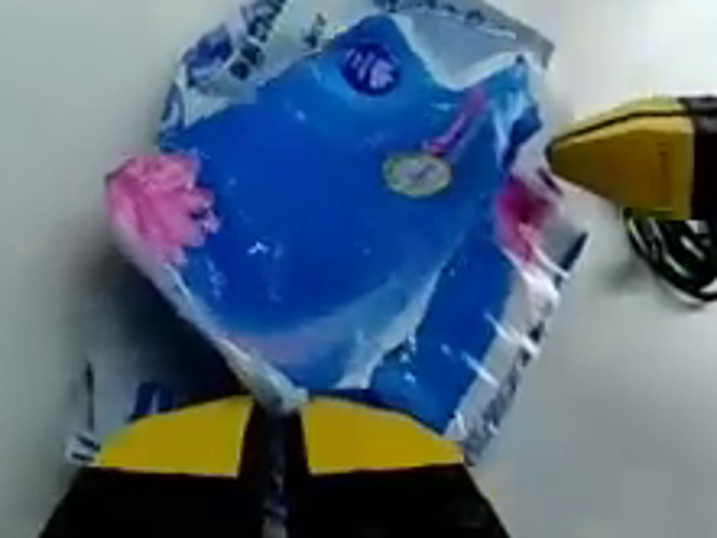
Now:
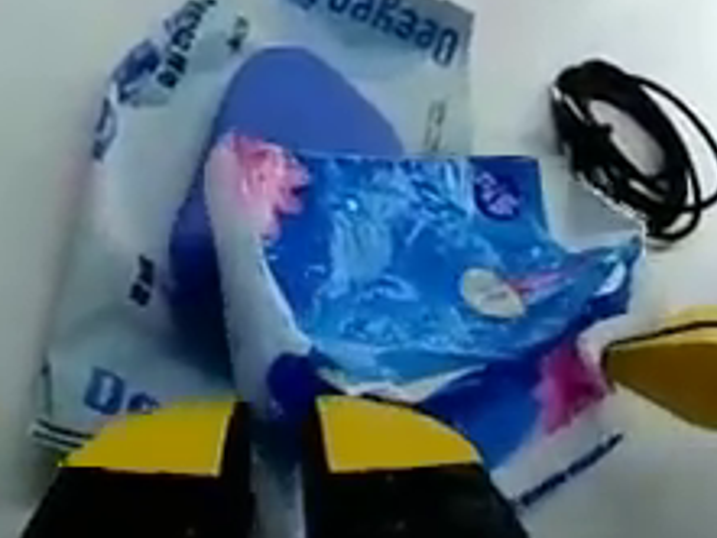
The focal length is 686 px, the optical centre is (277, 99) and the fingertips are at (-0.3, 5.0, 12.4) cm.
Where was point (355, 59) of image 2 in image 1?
[431, 73]
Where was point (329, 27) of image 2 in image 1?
[408, 37]
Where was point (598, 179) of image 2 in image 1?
[648, 230]
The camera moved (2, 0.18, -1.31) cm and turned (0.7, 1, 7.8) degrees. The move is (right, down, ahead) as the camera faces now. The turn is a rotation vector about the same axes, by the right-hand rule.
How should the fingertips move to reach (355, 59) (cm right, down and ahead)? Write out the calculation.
Match in image 1: (431, 73)
Lens distortion: small
With the camera's turn undone = (431, 73) rotated by (-0.7, -1, -7.8) degrees = (414, 62)
Parallax in x = 414 - 355 = 59 px
Pixels from centre = 414 - 277 = 137 px
Depth = (focal length * move right - pixels from centre * move ahead) / parallax = (686 * 2 - 137 * (-1.31)) / 59 = (1372 - (-179.47)) / 59 = 1551.47 / 59 = 26.3 cm
Right of the camera = (x - centre x) * depth / focal length = (355 - 277) * 26.3 / 686 = 3.0 cm
Down from the camera = (y - centre y) * depth / focal length = (59 - 99) * 26.3 / 686 = -1.5 cm
Offset = (right, down, depth) - fingertips = (3.0, -1.5, 26.3) - (-0.3, 5.0, 12.4) = (3.3, -6.5, 13.9) cm
Between the fingers? no
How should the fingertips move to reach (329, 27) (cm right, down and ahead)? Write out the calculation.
Match in image 1: (408, 37)
Lens distortion: small
With the camera's turn undone = (408, 37) rotated by (-0.7, -1, -7.8) degrees = (387, 29)
Parallax in x = 387 - 329 = 58 px
Pixels from centre = 387 - 277 = 110 px
Depth = (focal length * move right - pixels from centre * move ahead) / parallax = (686 * 2 - 110 * (-1.31)) / 58 = (1372 - (-144.1)) / 58 = 1516.1 / 58 = 26.1 cm
Right of the camera = (x - centre x) * depth / focal length = (329 - 277) * 26.1 / 686 = 2.0 cm
Down from the camera = (y - centre y) * depth / focal length = (27 - 99) * 26.1 / 686 = -2.7 cm
Offset = (right, down, depth) - fingertips = (2.0, -2.7, 26.1) - (-0.3, 5.0, 12.4) = (2.3, -7.7, 13.7) cm
Between the fingers? no
